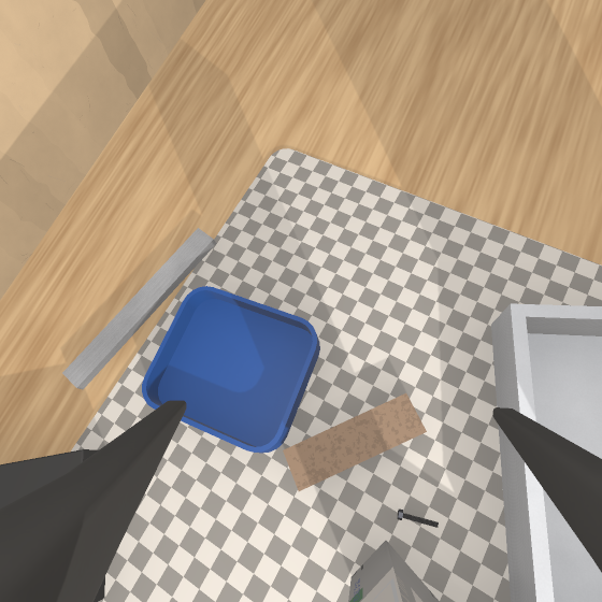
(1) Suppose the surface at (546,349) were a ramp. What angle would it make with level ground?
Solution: 0 degrees
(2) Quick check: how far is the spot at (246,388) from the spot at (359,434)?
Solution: 7.5 centimeters
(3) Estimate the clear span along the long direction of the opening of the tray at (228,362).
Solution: 8.7 centimeters
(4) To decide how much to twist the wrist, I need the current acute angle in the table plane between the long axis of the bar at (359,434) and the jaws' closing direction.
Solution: 25 degrees
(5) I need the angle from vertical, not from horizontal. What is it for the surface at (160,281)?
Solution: 90 degrees
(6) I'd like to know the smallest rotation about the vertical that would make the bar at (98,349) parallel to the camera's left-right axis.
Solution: 51 degrees
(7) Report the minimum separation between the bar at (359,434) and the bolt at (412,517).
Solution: 2.9 centimeters
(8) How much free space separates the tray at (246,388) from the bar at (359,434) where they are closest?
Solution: 0.4 centimeters
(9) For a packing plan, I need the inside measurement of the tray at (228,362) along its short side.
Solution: 7.7 centimeters
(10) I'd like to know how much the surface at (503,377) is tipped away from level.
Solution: 90 degrees
